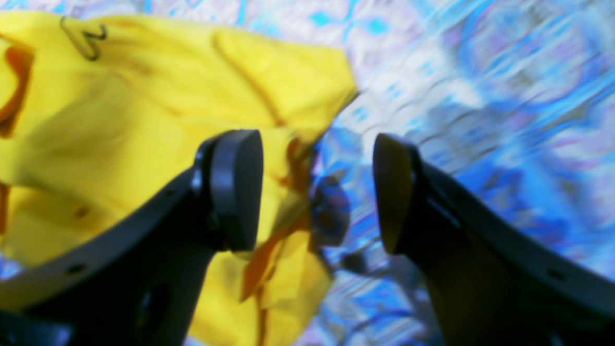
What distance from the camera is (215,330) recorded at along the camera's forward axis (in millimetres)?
205

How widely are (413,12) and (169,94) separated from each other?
0.564ft

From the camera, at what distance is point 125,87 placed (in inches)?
7.54

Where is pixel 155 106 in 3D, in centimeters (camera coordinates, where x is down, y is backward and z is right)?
(-4.4, -19.1, -10.1)

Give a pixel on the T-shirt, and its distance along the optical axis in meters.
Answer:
(110, 125), 0.193 meters

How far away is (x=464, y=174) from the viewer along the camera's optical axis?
180 mm

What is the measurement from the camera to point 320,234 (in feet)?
0.644

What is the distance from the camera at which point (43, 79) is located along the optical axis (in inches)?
7.62

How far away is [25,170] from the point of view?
193 millimetres

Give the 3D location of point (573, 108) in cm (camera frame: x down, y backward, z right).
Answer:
(-4.0, -17.3, 16.6)

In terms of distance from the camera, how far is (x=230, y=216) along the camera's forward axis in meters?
0.086

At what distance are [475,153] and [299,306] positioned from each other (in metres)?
0.154

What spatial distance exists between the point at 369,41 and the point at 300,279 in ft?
0.553

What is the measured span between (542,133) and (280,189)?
0.551 ft

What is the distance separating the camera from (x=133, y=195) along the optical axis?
194 mm
